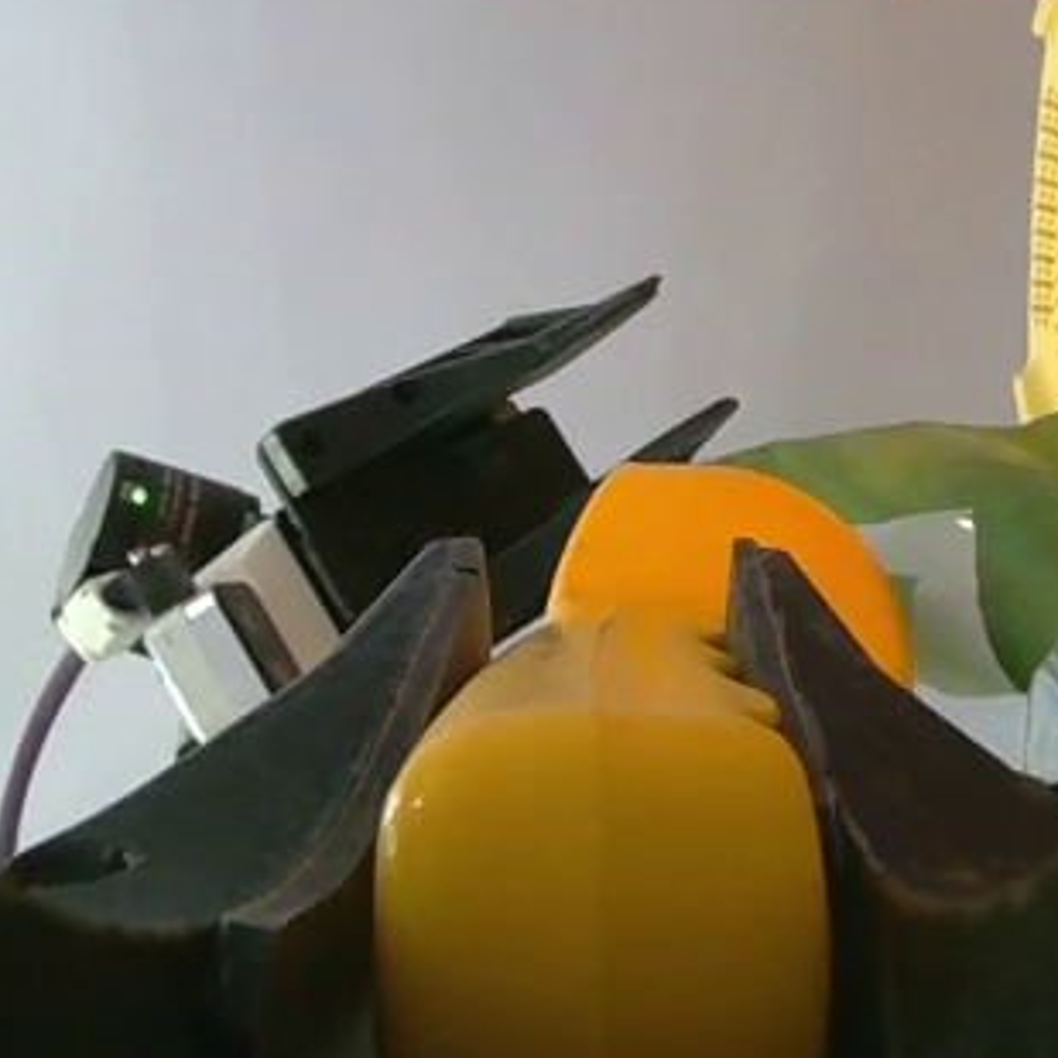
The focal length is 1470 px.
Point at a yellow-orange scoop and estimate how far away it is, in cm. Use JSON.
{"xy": [600, 881], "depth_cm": 8.0}
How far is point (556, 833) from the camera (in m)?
0.080
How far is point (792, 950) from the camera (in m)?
0.080
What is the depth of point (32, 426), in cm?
100.6
